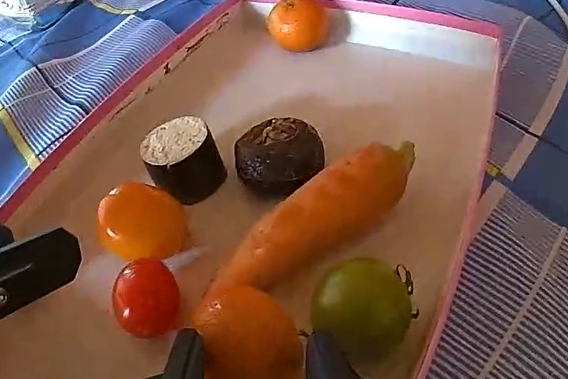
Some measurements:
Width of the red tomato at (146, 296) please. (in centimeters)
2.5 cm
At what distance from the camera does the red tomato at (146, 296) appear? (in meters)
0.157 m
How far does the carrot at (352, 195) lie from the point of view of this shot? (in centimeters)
16.5 cm
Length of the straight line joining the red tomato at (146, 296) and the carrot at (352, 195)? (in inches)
3.3 in
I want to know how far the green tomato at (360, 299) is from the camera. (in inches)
5.4 in
